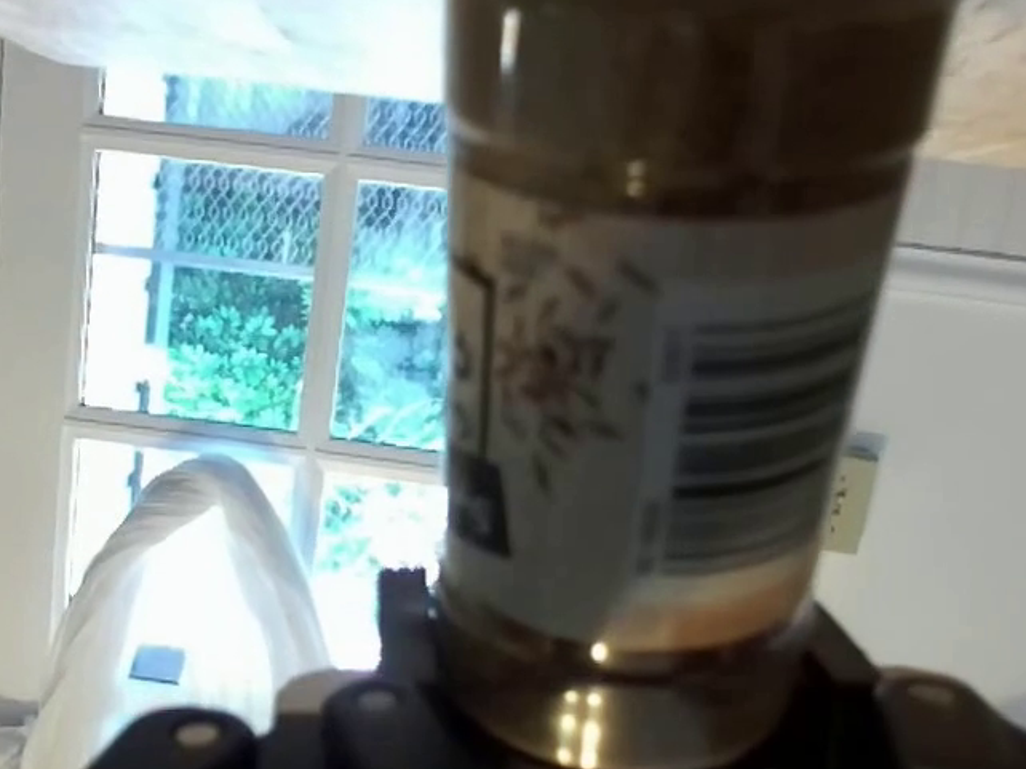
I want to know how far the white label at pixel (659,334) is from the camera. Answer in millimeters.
From where the picture was taken, the white label at pixel (659,334) is about 98 millimeters away.

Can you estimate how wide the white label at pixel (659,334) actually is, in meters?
The real width of the white label at pixel (659,334) is roughly 0.037 meters.

